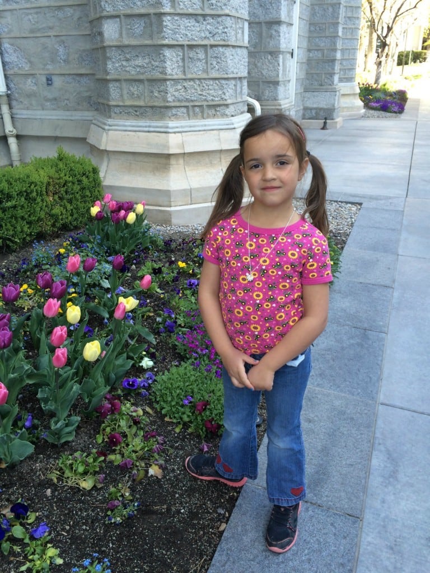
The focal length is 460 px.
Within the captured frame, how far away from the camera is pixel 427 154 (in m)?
9.56

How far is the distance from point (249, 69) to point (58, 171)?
5981 mm

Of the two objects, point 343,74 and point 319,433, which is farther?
point 343,74

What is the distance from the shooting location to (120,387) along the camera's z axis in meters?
2.73

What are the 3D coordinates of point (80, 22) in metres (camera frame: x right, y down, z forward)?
(-1.82, -3.59, 6.26)

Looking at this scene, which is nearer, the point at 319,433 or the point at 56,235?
the point at 319,433

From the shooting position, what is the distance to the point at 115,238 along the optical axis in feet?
13.7

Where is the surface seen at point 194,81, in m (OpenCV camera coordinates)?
(-0.25, -2.40, 5.40)

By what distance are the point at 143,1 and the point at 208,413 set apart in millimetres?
4555

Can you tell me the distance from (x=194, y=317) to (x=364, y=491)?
5.35ft

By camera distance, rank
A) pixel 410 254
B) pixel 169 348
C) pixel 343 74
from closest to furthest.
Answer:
1. pixel 169 348
2. pixel 410 254
3. pixel 343 74

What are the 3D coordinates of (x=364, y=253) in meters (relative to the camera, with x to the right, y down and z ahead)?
(1.58, -0.35, 4.88)

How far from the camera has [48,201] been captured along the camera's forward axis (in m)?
4.82

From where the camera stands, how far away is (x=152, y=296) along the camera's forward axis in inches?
148

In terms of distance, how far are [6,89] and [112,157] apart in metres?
2.59

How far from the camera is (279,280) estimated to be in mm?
1600

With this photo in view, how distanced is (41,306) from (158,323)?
34.4 inches

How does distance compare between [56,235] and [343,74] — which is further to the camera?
[343,74]

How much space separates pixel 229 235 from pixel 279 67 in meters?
8.76

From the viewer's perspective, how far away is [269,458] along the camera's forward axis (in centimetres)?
191

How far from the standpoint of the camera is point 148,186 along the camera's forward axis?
5.66m

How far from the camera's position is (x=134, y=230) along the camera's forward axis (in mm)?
4242

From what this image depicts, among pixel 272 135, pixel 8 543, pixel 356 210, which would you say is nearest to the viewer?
pixel 272 135
